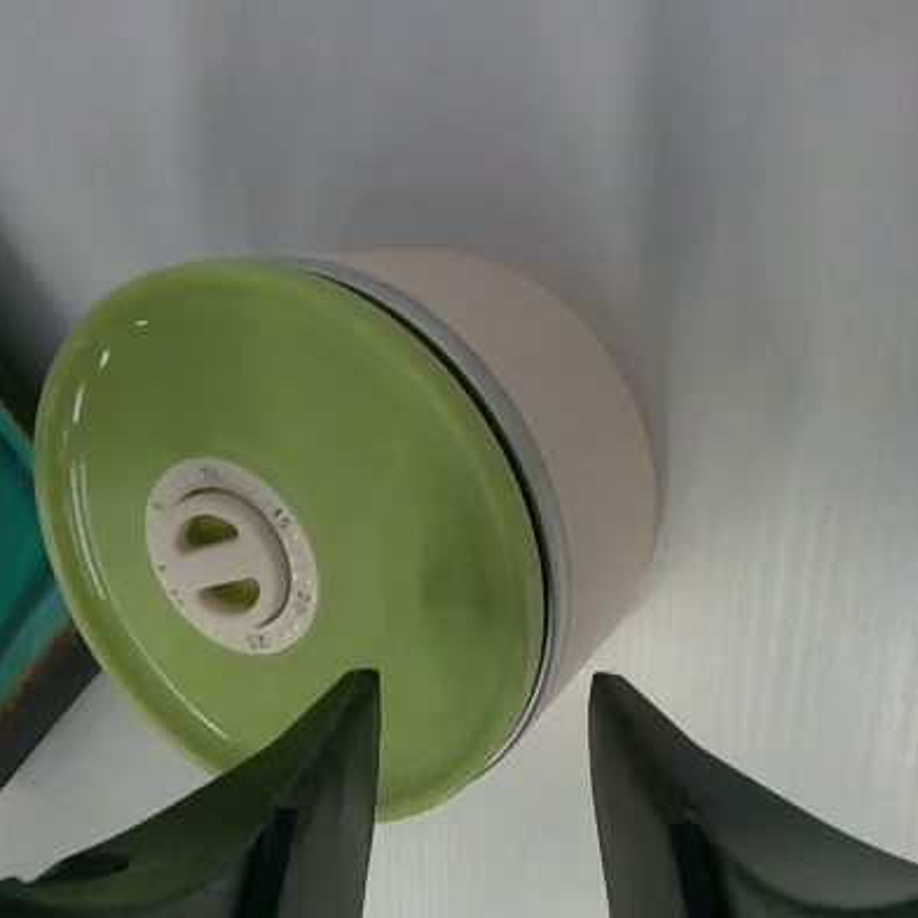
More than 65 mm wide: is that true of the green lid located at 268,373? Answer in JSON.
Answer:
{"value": true}
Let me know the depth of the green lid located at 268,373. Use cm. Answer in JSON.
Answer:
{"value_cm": 16.5}
